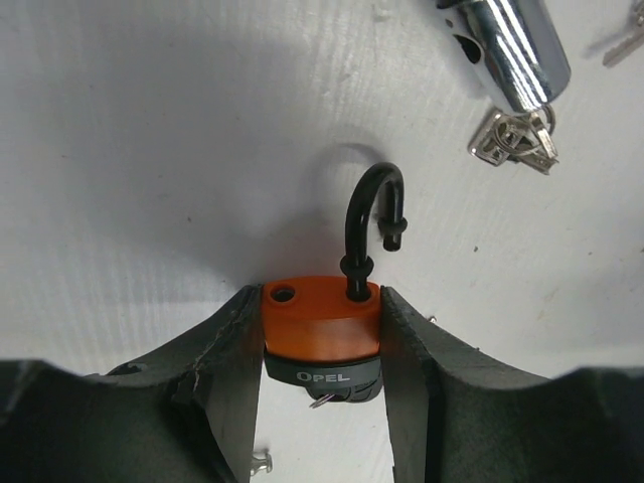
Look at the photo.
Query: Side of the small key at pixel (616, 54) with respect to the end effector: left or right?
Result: right
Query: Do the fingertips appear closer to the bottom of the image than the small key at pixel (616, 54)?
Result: yes
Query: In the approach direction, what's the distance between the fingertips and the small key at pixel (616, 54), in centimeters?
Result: 5.4
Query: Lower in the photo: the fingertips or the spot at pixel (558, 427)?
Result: the spot at pixel (558, 427)
